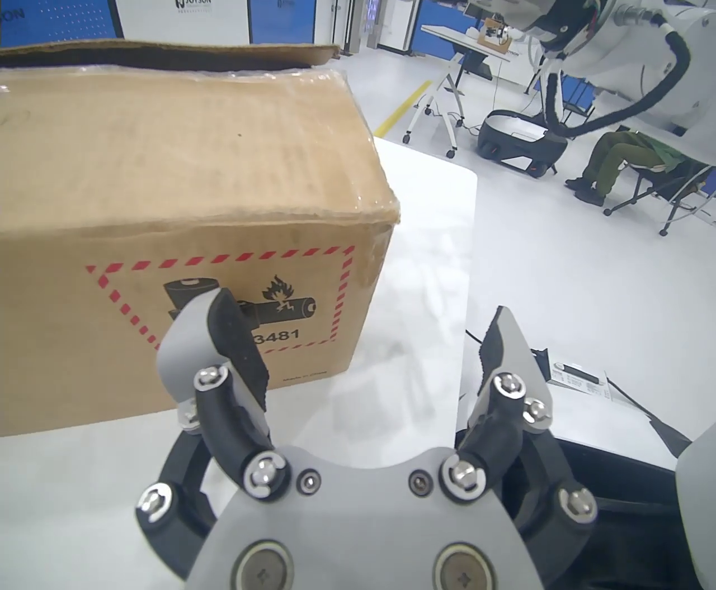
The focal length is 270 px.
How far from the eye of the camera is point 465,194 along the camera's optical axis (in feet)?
1.565

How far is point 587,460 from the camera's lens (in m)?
0.448

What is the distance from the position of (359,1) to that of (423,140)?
334.2 centimetres

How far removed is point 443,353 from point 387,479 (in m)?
0.212

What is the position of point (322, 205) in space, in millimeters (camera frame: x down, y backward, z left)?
(-35, -103, 16)

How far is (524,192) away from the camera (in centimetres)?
206.7

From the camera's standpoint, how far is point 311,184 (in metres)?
0.106

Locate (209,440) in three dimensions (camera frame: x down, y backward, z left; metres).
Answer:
(0.038, -0.067, 0.040)

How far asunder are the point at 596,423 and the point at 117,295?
75.5 cm

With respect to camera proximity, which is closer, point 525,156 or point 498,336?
point 498,336

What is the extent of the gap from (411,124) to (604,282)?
1846 mm

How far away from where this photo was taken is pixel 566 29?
0.167 m

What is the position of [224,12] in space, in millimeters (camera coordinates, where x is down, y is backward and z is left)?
(-2454, -2110, 1221)

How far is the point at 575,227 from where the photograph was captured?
1866 millimetres

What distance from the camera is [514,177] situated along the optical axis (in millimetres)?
2189

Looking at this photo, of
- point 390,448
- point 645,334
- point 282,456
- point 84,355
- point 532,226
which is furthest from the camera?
point 532,226

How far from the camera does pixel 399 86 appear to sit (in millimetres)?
3304

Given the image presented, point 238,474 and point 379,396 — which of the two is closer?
point 238,474

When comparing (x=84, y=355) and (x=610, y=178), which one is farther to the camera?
(x=610, y=178)

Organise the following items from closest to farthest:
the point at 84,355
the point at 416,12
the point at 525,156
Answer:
the point at 84,355
the point at 525,156
the point at 416,12

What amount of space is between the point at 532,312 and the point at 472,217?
43.73 inches

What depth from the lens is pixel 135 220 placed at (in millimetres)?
86

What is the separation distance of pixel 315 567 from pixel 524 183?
105.22 inches
